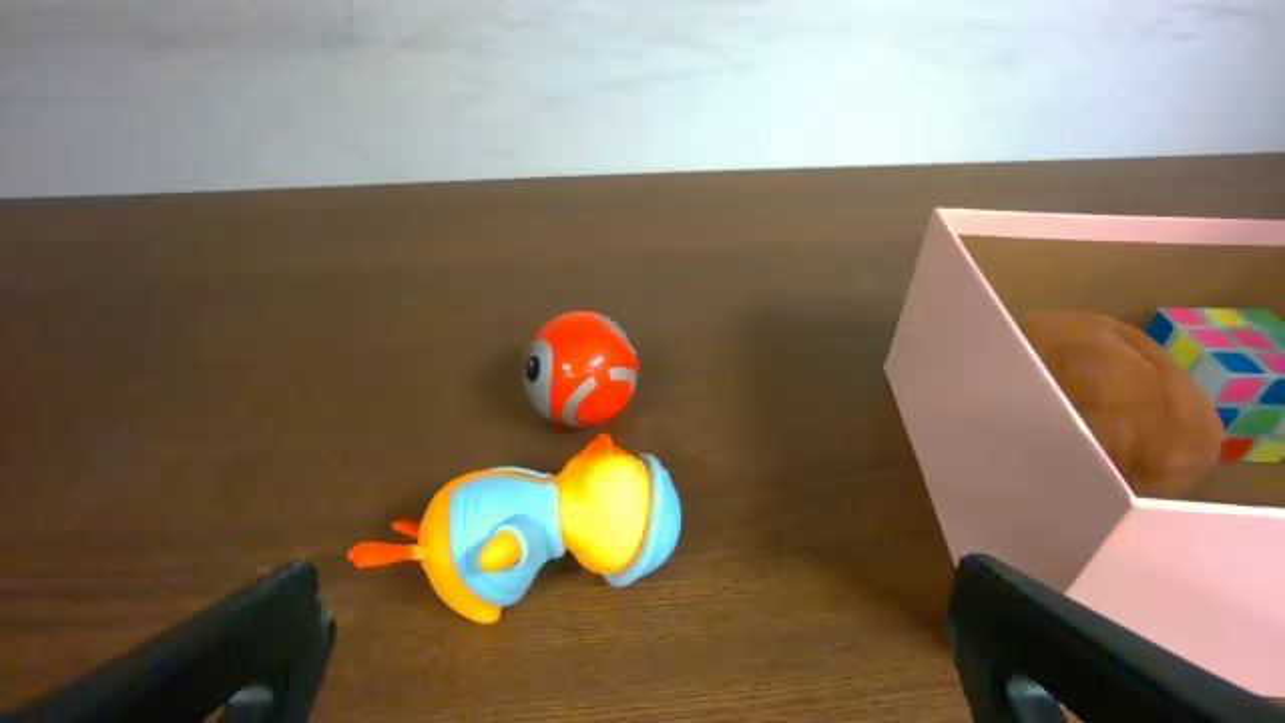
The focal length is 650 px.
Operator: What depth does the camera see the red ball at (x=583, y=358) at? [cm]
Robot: That's 31.1 centimeters.
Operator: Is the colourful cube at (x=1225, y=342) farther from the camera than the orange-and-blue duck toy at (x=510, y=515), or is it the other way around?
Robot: The colourful cube is deeper.
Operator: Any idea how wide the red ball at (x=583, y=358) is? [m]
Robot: Just about 0.055 meters.
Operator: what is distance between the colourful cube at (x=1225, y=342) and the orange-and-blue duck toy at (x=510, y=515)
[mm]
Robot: About 340 millimeters apart.
